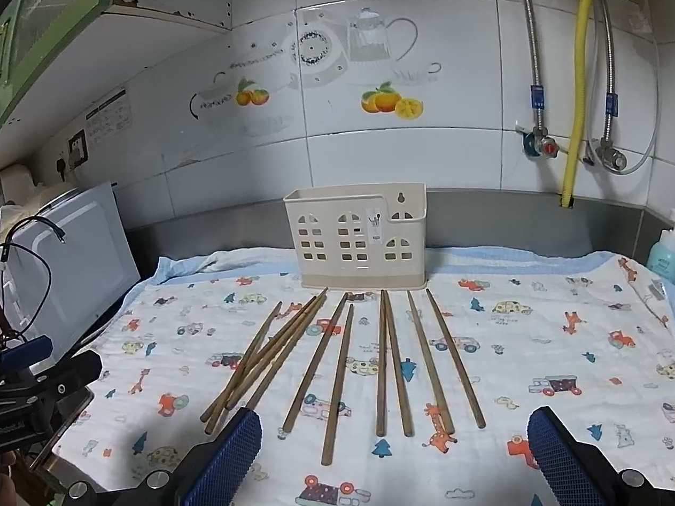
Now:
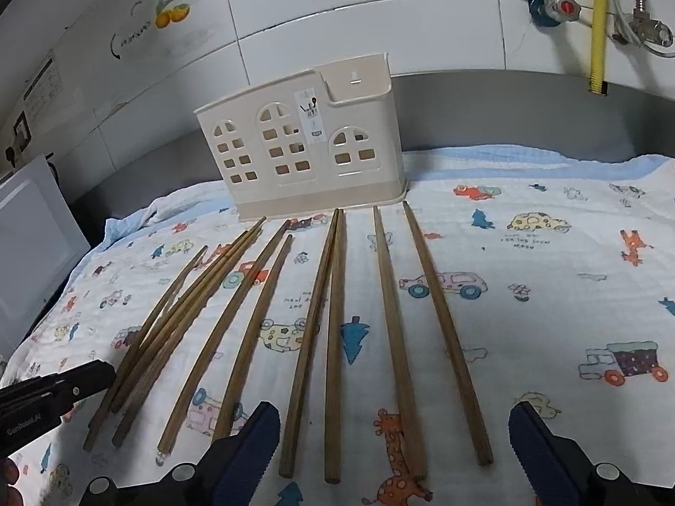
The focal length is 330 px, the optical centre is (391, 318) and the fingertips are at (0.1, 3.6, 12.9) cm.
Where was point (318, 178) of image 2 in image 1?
[370, 266]
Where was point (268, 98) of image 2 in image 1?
[346, 207]
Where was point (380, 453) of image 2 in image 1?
[429, 423]
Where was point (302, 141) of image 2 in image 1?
[365, 241]
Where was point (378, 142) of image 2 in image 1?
[415, 249]
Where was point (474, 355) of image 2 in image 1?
[474, 379]
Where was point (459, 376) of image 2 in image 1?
[466, 388]
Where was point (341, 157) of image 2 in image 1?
[389, 255]
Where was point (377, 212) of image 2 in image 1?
[409, 295]
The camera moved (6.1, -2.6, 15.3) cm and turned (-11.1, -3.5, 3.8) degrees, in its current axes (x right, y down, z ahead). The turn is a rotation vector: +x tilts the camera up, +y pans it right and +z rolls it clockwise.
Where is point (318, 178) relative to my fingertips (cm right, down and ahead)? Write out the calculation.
In image 1: (370, 266)
Lens distortion: too large to triangulate
Estimated depth ≈ 28.6 cm
Right of the camera ≈ -6.9 cm
Down from the camera ≈ -13.2 cm
From the fingertips = (right, down, depth) - fingertips = (-6.9, -13.2, 28.6) - (0.1, 3.6, 12.9) = (-7.0, -16.8, 15.7) cm
Is that point where the fingertips would close? no
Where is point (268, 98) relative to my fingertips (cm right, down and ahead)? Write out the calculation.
In image 1: (346, 207)
Lens distortion: too large to triangulate
Estimated depth ≈ 22.4 cm
Right of the camera ≈ -10.7 cm
Down from the camera ≈ -19.1 cm
From the fingertips = (right, down, depth) - fingertips = (-10.7, -19.1, 22.4) - (0.1, 3.6, 12.9) = (-10.8, -22.7, 9.5) cm
Is that point where the fingertips would close? no
